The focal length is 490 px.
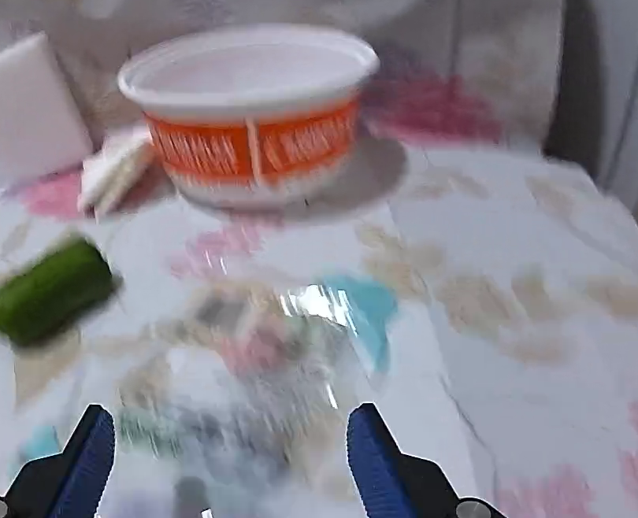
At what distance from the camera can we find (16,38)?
27.3 cm

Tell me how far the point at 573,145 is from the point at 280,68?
1.223 feet

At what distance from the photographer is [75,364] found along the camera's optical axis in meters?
0.182

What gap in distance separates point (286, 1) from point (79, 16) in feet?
0.468

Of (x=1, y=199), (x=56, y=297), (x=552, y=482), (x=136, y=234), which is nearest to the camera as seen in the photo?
(x=552, y=482)

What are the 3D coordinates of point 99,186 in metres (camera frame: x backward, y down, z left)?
(-0.260, -0.044, 0.126)

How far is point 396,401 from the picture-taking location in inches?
6.80

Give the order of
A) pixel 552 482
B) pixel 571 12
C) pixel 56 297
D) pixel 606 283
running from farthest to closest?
1. pixel 571 12
2. pixel 606 283
3. pixel 56 297
4. pixel 552 482

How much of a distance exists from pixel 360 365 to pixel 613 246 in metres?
0.163

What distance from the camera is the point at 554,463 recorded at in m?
0.148

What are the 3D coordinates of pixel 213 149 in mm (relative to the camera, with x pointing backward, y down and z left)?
(-230, -54, 50)

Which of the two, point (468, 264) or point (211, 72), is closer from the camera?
point (468, 264)

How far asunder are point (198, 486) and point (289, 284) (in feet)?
0.340

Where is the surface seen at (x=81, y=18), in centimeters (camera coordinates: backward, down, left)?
(-27.8, -17.2, 15.5)

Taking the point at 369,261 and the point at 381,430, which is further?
the point at 369,261

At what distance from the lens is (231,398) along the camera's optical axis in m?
0.175

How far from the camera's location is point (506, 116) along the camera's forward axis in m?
0.344

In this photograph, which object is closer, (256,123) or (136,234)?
(256,123)

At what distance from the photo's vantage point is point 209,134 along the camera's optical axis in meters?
0.224

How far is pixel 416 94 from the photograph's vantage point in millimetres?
339

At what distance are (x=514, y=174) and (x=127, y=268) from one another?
0.237 meters

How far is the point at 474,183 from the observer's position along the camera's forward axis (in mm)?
285

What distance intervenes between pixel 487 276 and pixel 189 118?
159 mm
